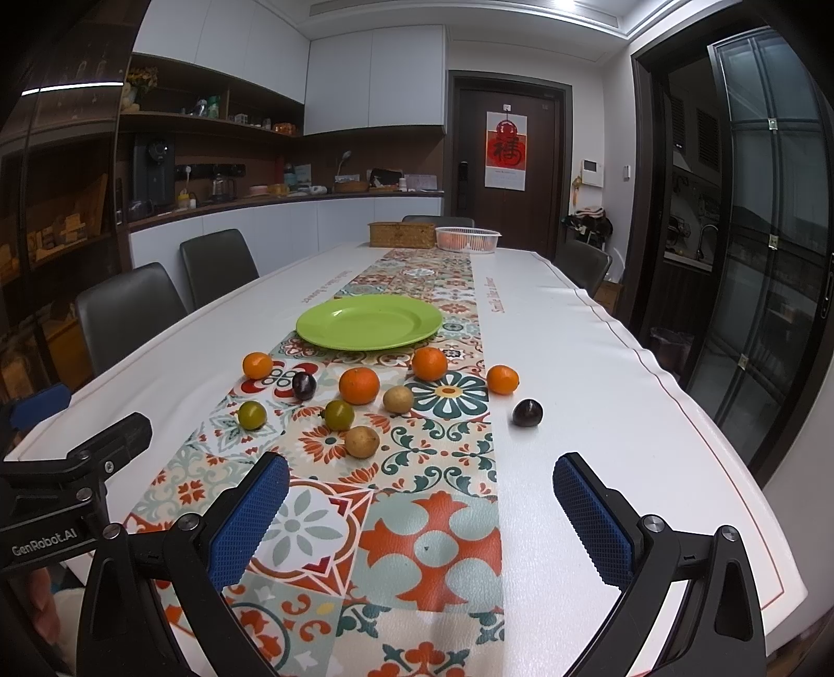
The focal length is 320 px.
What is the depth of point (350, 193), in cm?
206.7
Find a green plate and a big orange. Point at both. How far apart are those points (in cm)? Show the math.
Green plate: pixel (369, 321), depth ≈ 50.1 cm
Big orange: pixel (357, 384), depth ≈ 30.3 cm
Difference across the image ≈ 8.7 cm
Depth difference = 50.1 - 30.3 = 19.8 cm
Distance = sqrt(difference across the image^2 + depth difference^2) = sqrt(8.7^2 + 19.8^2) = 21.6 cm
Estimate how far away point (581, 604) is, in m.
0.135
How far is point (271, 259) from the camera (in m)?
1.572
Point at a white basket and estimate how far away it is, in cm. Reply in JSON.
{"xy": [476, 240], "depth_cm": 114.3}
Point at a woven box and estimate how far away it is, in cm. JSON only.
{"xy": [386, 234], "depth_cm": 120.0}
